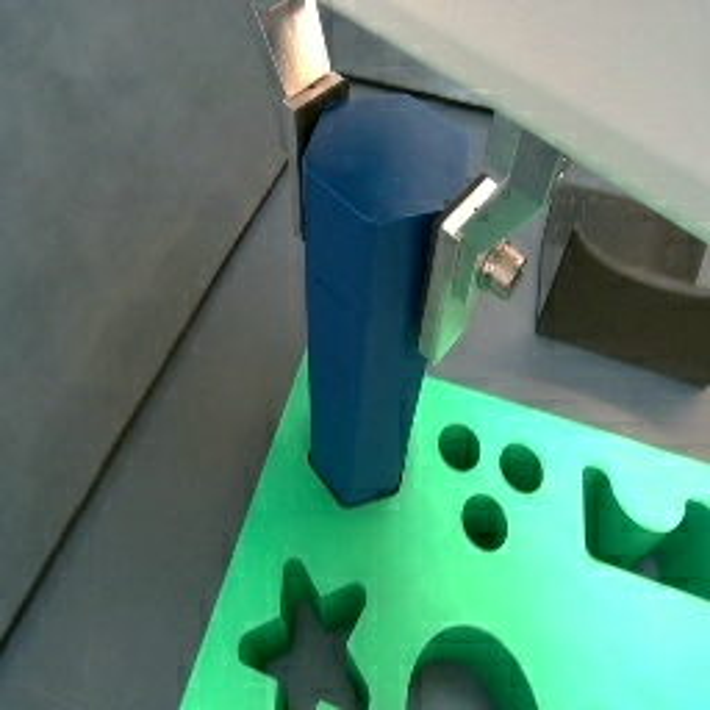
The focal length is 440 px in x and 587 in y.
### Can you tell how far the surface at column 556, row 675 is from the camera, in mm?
174 millimeters

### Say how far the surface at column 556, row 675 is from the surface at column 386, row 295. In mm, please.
139 millimeters

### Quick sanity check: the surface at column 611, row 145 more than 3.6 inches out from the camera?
no

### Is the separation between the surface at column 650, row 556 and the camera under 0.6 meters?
yes

